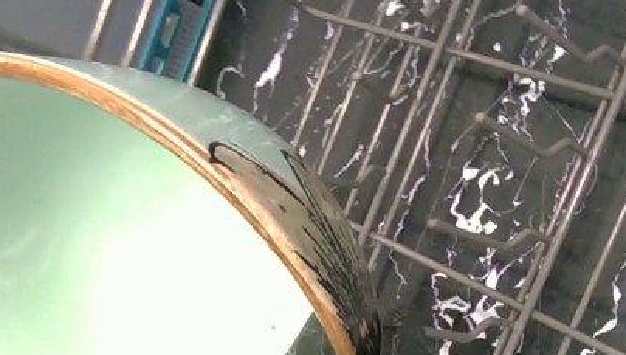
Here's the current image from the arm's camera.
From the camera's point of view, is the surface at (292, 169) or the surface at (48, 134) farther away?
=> the surface at (48, 134)
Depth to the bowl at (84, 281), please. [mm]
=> ~175 mm
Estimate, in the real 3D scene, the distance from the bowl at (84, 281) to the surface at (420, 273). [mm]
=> ~245 mm
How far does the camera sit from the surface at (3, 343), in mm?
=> ~173 mm
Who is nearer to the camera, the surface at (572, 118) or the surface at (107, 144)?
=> the surface at (107, 144)
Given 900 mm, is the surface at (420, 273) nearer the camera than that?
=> yes
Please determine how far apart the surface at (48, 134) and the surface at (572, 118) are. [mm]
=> ~276 mm
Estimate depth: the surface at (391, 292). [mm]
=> ~396 mm
